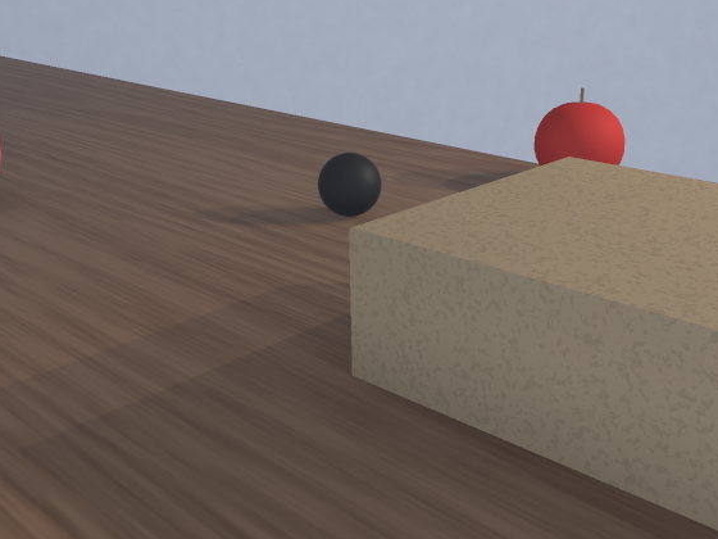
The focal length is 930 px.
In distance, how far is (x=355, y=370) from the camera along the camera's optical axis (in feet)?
1.235

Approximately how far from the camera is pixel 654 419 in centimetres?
28.3

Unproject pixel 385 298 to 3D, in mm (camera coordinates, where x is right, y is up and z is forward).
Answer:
(10, -11, 353)

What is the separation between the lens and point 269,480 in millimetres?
310

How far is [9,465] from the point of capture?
0.323 m

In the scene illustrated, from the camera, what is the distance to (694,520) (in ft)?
0.927

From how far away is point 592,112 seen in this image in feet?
2.034

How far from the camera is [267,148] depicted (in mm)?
773

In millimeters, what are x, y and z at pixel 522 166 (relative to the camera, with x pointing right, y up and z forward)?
(124, 78, 703)

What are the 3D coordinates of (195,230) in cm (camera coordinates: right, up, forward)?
(-9.8, 2.4, 56.6)

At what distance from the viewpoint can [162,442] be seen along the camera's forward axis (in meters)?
0.335

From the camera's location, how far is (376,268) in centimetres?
35.2
